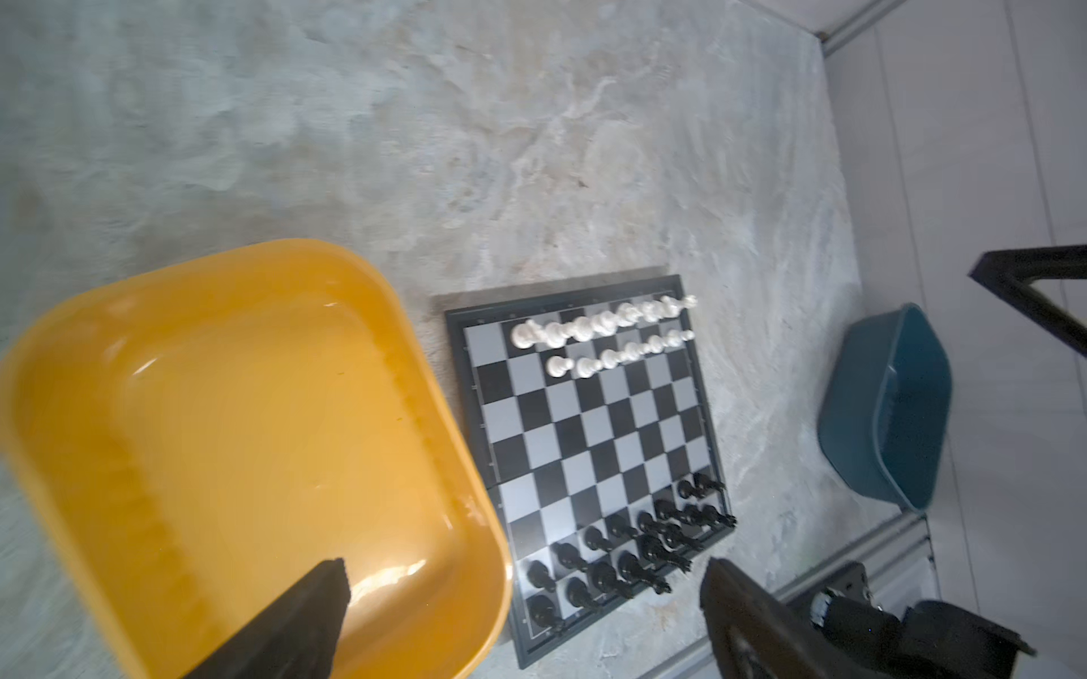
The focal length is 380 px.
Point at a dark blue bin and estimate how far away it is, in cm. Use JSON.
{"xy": [881, 352], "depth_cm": 48.4}
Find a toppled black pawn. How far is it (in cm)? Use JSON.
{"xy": [606, 581], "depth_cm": 30.2}
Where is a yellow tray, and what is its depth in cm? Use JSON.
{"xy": [232, 439], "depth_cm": 22.9}
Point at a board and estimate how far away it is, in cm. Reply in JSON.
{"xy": [583, 448], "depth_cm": 31.6}
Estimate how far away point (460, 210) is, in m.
0.312
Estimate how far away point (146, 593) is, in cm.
17.8
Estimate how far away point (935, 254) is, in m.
0.569
